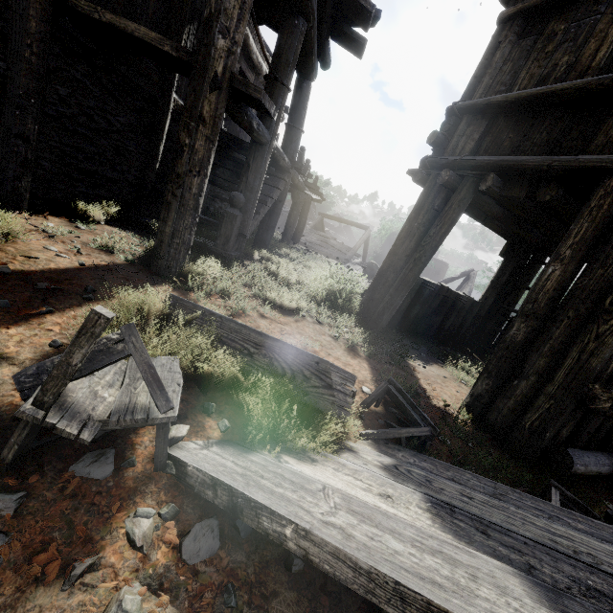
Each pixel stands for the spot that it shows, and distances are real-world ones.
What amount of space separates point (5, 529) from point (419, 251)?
16.6ft

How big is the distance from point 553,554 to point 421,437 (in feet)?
3.86

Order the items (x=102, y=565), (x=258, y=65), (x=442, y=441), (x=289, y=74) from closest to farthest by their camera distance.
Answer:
(x=102, y=565) → (x=442, y=441) → (x=289, y=74) → (x=258, y=65)

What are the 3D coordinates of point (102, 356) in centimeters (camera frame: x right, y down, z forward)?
(-95, 23, 142)

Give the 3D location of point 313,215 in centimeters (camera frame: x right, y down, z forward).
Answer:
(107, -1348, 4566)

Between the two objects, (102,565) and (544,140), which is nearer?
(102,565)

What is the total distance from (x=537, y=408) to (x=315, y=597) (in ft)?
9.38

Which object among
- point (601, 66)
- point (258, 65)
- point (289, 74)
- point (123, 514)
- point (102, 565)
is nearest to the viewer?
point (102, 565)

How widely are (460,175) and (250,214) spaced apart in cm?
366

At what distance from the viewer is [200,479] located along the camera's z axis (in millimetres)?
1405

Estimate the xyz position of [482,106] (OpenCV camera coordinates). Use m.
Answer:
(2.59, -2.95, 4.52)

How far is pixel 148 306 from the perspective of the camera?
8.24 ft

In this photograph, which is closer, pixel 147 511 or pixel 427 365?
pixel 147 511

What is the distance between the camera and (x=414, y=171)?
5.54 metres

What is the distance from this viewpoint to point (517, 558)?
3.86 feet

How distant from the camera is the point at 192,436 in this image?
175 cm

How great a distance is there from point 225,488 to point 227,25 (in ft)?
13.8

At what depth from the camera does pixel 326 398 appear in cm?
229

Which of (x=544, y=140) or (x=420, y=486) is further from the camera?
(x=544, y=140)

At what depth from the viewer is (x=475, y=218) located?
6152mm

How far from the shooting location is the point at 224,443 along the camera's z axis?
1753 mm

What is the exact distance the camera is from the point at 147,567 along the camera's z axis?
1.14 meters

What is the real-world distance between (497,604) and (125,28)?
212 inches
